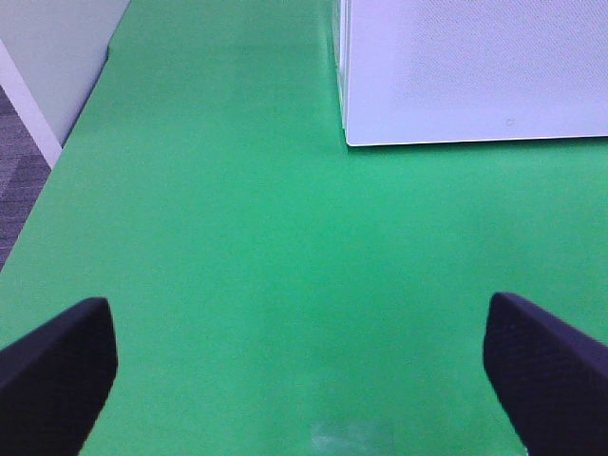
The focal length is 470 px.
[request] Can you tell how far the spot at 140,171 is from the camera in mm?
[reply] Around 559 mm.
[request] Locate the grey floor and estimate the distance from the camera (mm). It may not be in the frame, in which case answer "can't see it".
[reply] 19,180, 1725 mm
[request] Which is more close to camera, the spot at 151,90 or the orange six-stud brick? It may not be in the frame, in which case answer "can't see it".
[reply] can't see it
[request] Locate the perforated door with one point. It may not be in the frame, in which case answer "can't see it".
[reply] can't see it
